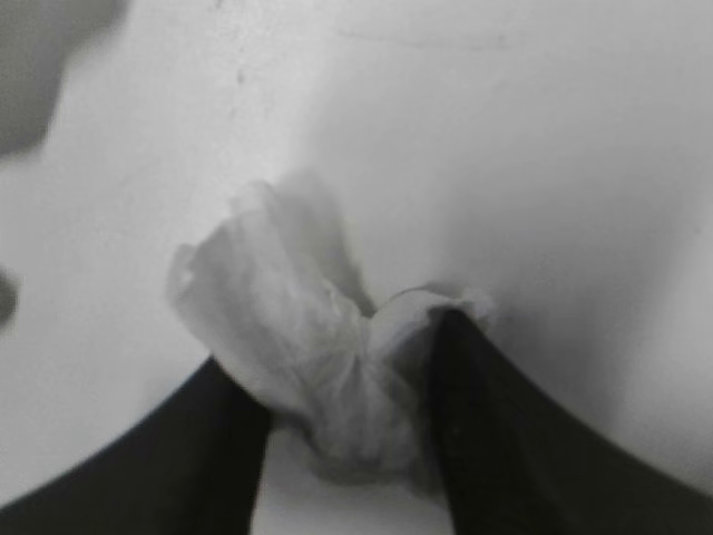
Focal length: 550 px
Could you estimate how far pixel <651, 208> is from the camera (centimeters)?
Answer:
10.9
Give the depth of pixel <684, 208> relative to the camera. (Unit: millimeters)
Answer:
109
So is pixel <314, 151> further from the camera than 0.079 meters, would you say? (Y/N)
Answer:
Y
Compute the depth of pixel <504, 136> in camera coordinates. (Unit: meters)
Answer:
0.106
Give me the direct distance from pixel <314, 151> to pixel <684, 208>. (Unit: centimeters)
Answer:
7.4
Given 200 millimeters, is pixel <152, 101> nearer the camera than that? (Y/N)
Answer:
Y
